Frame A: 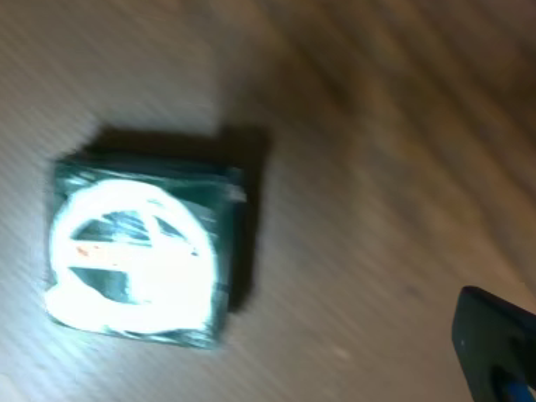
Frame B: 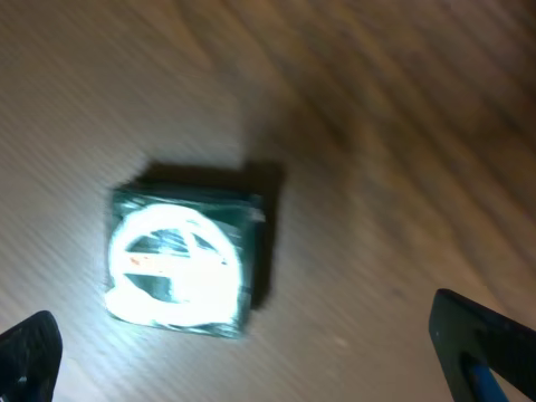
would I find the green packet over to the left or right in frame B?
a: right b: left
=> b
